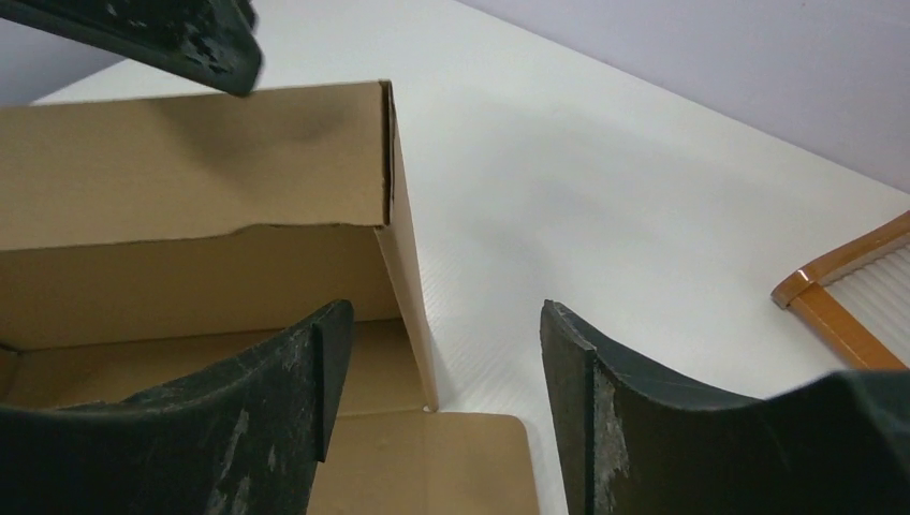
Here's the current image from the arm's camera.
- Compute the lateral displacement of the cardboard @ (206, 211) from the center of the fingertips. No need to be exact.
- 6 centimeters to the left
